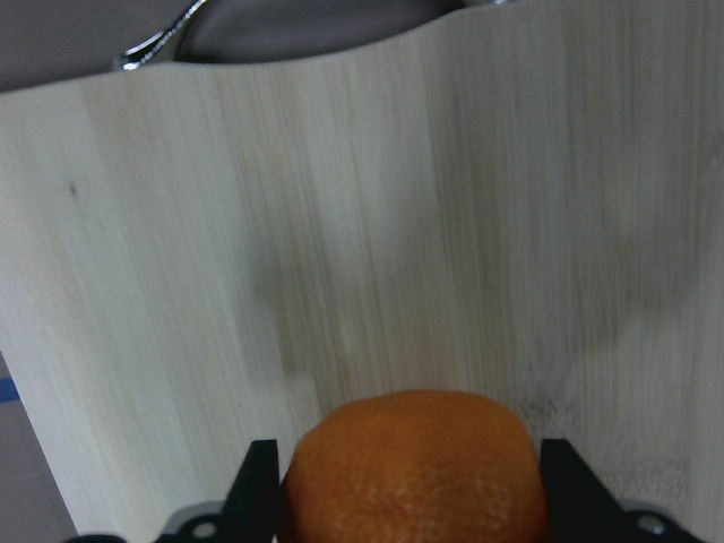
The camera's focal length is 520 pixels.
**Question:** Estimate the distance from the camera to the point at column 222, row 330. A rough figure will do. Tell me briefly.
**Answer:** I'd say 17 cm.

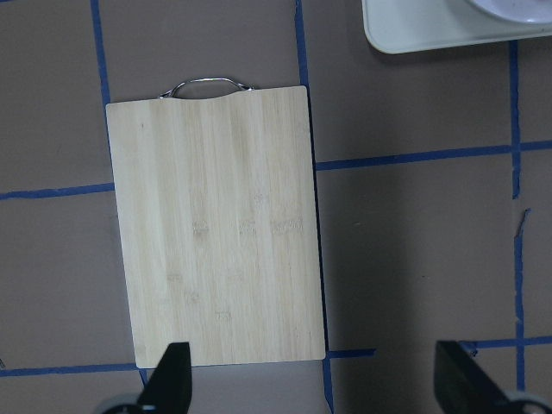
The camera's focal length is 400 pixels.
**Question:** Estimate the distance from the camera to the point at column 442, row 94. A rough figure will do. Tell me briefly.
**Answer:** I'd say 46 cm.

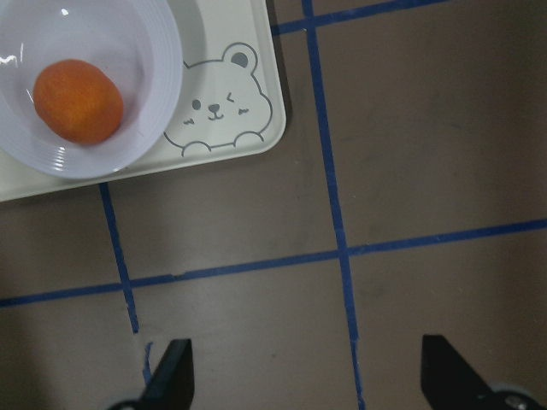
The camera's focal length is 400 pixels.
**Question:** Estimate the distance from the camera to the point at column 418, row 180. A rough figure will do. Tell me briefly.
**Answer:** I'd say 41 cm.

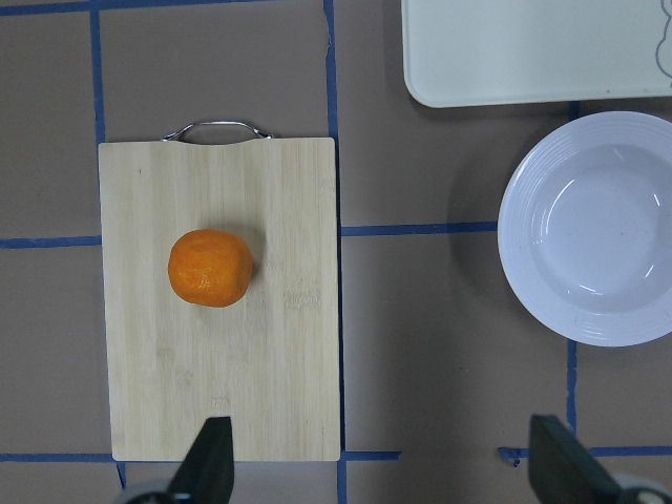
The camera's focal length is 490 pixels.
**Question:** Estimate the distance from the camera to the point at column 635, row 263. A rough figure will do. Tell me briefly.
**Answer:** I'd say 49 cm.

